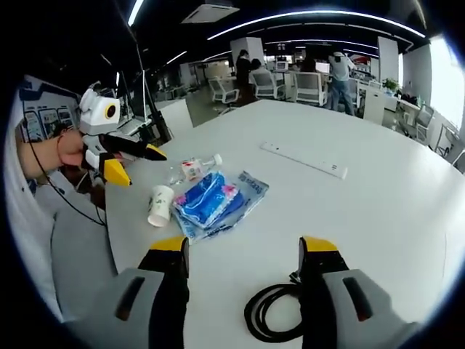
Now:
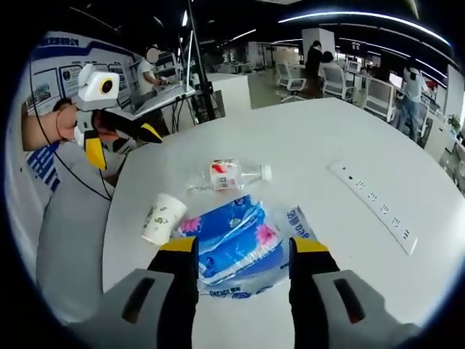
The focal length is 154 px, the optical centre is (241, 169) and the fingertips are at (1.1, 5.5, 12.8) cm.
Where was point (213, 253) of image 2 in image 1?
[200, 208]
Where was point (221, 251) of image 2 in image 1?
[205, 205]
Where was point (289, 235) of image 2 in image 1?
[243, 186]
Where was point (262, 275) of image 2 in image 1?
[235, 212]
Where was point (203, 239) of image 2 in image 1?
[190, 201]
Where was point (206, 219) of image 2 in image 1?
[189, 193]
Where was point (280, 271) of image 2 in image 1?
[245, 206]
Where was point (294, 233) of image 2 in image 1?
[245, 184]
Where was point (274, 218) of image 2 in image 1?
[231, 179]
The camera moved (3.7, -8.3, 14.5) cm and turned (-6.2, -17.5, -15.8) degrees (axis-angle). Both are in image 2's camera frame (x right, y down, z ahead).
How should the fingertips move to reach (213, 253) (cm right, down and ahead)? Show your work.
Match in image 1: (200, 208)
Lens distortion: too large to triangulate
Estimated depth ≈ 18.8 cm
Right of the camera ≈ -3.9 cm
Down from the camera ≈ 11.7 cm
Offset = (right, down, depth) − fingertips = (-3.9, 11.7, 18.8) − (1.1, 5.5, 12.8) = (-5.0, 6.2, 6.0) cm
Between the fingers? no
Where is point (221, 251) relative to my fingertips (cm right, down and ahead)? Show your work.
Match in image 1: (205, 205)
Lens distortion: too large to triangulate
Estimated depth ≈ 19.1 cm
Right of the camera ≈ -2.8 cm
Down from the camera ≈ 11.5 cm
Offset = (right, down, depth) − fingertips = (-2.8, 11.5, 19.1) − (1.1, 5.5, 12.8) = (-3.9, 6.0, 6.3) cm
Between the fingers? no
